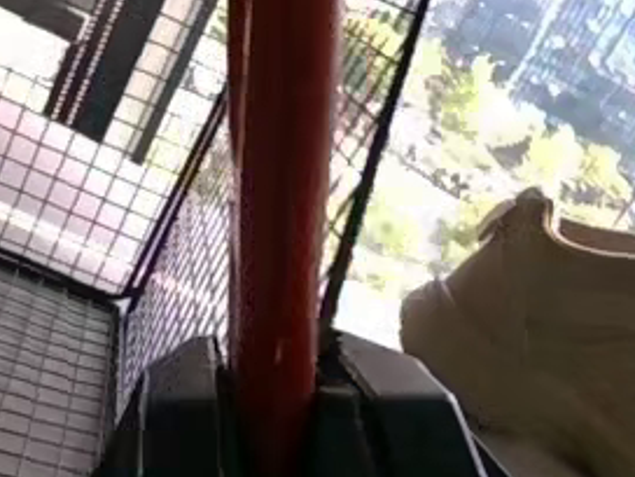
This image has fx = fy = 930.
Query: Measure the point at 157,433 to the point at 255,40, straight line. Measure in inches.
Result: 1.3 in
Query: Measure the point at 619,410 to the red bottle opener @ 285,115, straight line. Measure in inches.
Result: 18.7 in
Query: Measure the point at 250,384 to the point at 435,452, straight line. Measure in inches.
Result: 0.6 in
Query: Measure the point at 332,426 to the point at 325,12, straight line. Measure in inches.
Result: 1.3 in
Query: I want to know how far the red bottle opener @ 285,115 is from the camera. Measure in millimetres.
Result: 73 mm
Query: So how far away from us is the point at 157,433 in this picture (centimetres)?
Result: 7.2 cm
